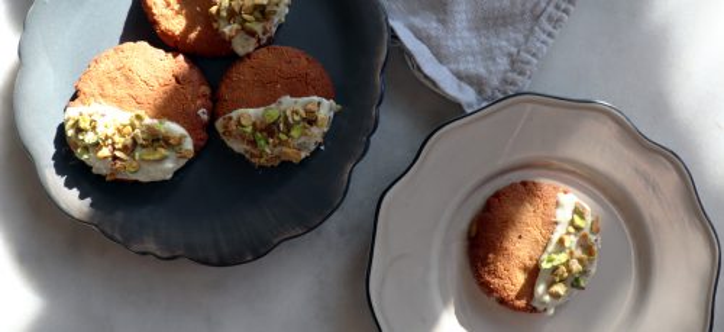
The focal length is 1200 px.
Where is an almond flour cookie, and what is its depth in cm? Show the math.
Pixel: (138, 113)
Opposite edges: (70, 144), (206, 81)
Span in the image = sqrt((206 - 70)**2 + (144 - 81)**2) = 150 px
Actual span ~ 7.2 cm
Distance = focal length * actual span / span in the image = 1200 * 7.2 / 150 = 57.6 cm
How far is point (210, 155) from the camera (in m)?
0.588
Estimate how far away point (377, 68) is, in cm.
58.4
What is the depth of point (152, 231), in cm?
58.0
